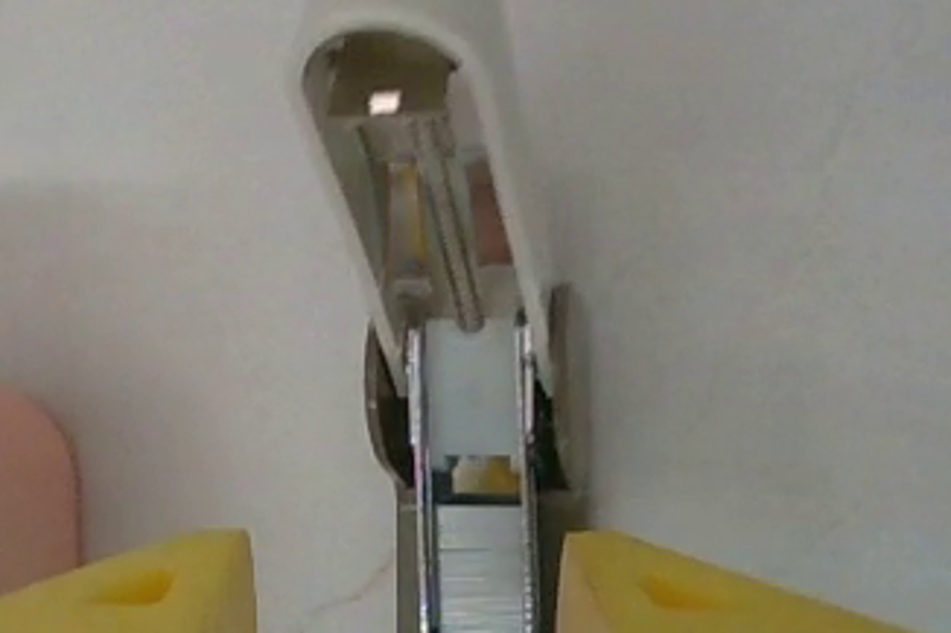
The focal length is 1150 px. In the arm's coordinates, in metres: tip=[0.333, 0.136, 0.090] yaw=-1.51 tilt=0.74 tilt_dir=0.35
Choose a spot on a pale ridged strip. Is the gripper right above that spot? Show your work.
Pale ridged strip: pixel (479, 599)
Going straight down, the gripper lands at: (520, 535)
Offset right in the picture ≈ -0.005 m
Offset up in the picture ≈ -0.008 m
Picture right, in the arm's axes = (cos(yaw), sin(yaw)) = (cos(-1.51), sin(-1.51)) = (0.061, -0.998)
Picture up, in the arm's axes = (-sin(yaw), cos(yaw)) = (0.998, 0.061)
Move = offset right × picture right + offset up × picture up = -0.005 × (0.061, -0.998) + (-0.008) × (0.998, 0.061) = (-0.008, 0.005) m
New position = tip + move = (0.333, 0.136) + (-0.008, 0.005) = (0.325, 0.141) m
Distance to move = √((-0.008)² + 0.005²) = 0.009 m
Lined up (within 0.02 m)? 0.009 < 0.02, so yes
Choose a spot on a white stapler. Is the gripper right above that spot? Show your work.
White stapler: pixel (456, 234)
Going straight down, the gripper lands at: (520, 535)
Offset right in the picture ≈ -0.004 m
Offset up in the picture ≈ 0.036 m
Picture right, in the arm's axes = (cos(yaw), sin(yaw)) = (cos(-1.51), sin(-1.51)) = (0.061, -0.998)
Picture up, in the arm's axes = (-sin(yaw), cos(yaw)) = (0.998, 0.061)
Move = offset right × picture right + offset up × picture up = -0.004 × (0.061, -0.998) + 0.036 × (0.998, 0.061) = (0.036, 0.006) m
New position = tip + move = (0.333, 0.136) + (0.036, 0.006) = (0.369, 0.142) m
Distance to move = √(0.036² + 0.006²) = 0.036 m
Lined up (within 0.02 m)? 0.036 ≥ 0.02, so no
